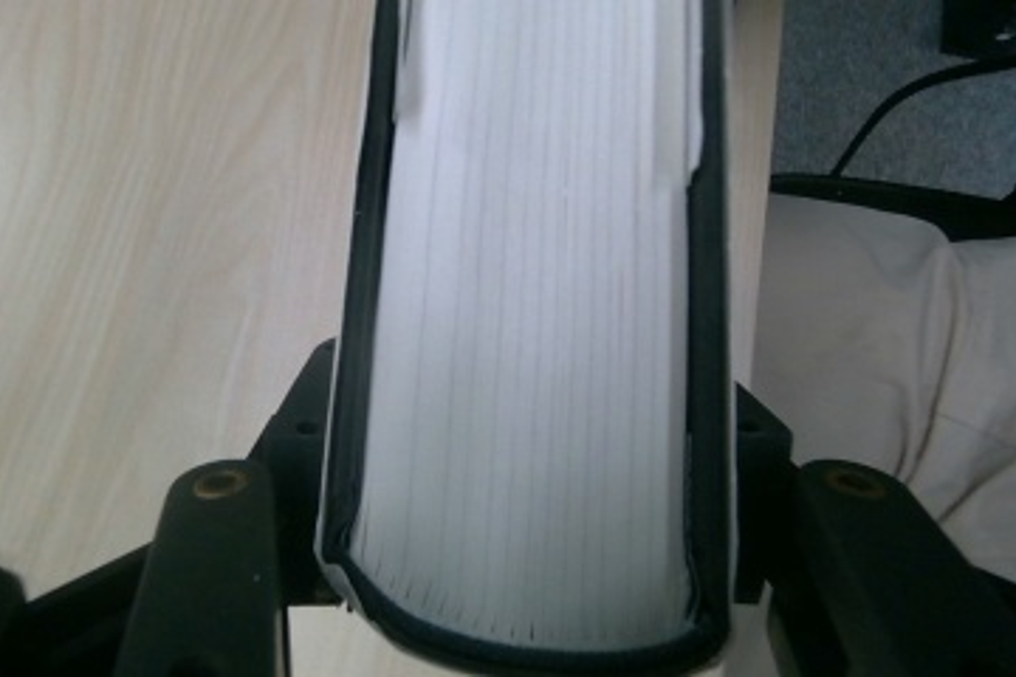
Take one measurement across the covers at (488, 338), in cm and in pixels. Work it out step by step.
Actual span ≈ 4.9 cm
Endpoints: (342, 338), (726, 338)
Span in the image = 726 - 342 = 384 px
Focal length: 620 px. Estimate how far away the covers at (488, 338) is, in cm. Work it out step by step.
Distance from the camera = focal length · actual span / span in the image = 620 · 4.9 / 384 = 7.9 cm
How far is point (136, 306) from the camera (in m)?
0.281
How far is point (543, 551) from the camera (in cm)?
7.2
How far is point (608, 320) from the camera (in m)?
0.077
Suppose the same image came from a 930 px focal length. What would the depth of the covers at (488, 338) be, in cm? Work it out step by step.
Distance from the camera = focal length · actual span / span in the image = 930 · 4.9 / 384 = 11.9 cm
